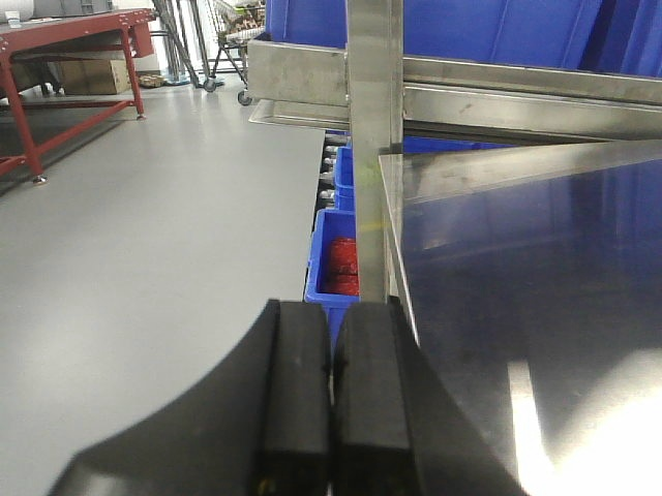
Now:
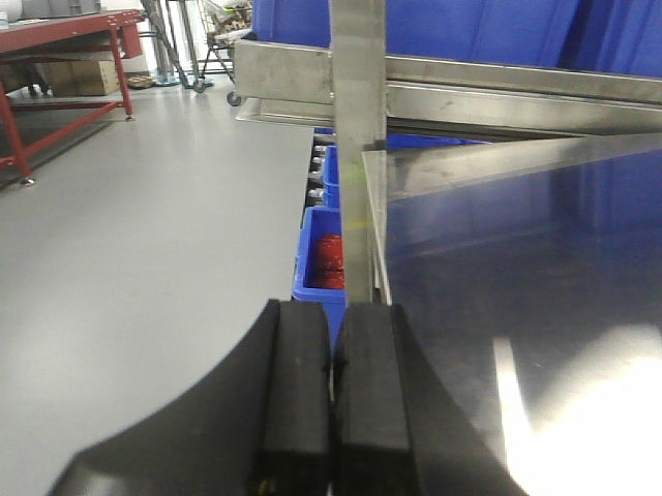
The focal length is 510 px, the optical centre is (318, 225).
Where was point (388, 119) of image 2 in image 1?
[405, 122]
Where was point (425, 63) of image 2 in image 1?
[444, 64]
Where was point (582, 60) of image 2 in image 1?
[606, 62]
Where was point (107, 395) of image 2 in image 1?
[116, 396]
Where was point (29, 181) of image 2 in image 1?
[41, 179]
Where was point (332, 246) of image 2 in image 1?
[344, 249]
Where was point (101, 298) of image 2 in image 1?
[111, 297]
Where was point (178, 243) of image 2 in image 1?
[188, 243]
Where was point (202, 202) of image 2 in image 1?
[212, 201]
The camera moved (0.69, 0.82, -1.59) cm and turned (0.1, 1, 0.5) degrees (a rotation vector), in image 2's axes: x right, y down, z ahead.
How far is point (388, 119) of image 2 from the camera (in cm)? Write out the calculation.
Same point in image 1: (405, 122)
Lens distortion: small
Corrected for the turn = (405, 122) rotated by (-0.1, -1, -0.5) degrees = (395, 122)
Disparity in x = 395 - 388 = 7 px, too small to triangulate
Depth by eye ≈ 65.7 cm
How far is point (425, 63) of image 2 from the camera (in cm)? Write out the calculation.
Same point in image 1: (444, 64)
Lens distortion: small
Corrected for the turn = (444, 64) rotated by (-0.1, -1, -0.5) degrees = (433, 65)
Disparity in x = 433 - 425 = 8 px, too small to triangulate
Depth by eye ≈ 64.5 cm
